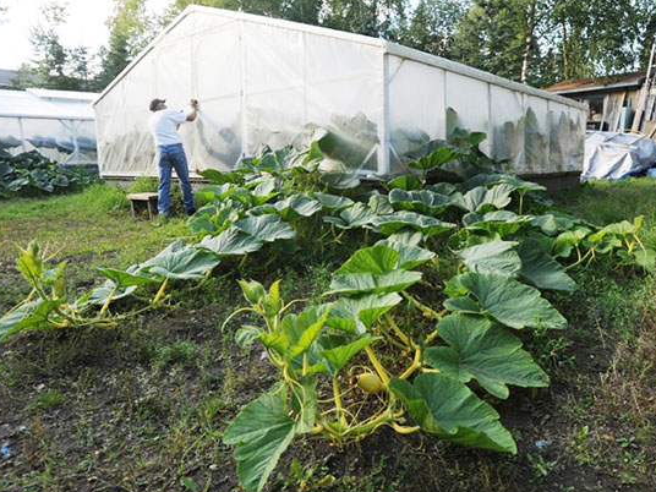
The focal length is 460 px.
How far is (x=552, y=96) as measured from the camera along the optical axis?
7424 mm

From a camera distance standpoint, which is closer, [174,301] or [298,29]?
[174,301]

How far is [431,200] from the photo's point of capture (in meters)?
3.18

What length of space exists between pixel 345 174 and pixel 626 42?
1698cm

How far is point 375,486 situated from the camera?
1.31 m

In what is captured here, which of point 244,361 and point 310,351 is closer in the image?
point 310,351

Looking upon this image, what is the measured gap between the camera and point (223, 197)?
368cm

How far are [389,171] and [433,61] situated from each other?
4.47 ft

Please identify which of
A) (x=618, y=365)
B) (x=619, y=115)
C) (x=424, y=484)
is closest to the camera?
(x=424, y=484)

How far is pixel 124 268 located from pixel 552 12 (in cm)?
1755

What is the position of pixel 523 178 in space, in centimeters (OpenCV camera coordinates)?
(281, -98, 658)

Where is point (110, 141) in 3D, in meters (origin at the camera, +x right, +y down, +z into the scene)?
(-3.82, -1.84, 8.18)

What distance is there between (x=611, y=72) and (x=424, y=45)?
9957 millimetres

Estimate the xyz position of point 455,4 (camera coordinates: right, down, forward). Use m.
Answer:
(7.08, -13.36, 25.31)

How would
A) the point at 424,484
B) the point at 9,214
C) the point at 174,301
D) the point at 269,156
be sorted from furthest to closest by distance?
1. the point at 9,214
2. the point at 269,156
3. the point at 174,301
4. the point at 424,484

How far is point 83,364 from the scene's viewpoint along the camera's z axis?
6.55ft

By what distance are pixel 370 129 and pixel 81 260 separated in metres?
2.75

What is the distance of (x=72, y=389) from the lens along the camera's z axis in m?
1.82

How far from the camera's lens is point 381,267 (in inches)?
71.9

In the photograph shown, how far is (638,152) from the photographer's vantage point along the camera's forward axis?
10.2 m

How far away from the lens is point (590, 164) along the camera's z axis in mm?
10674

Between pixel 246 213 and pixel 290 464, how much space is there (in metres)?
2.06

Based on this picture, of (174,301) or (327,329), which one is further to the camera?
(174,301)
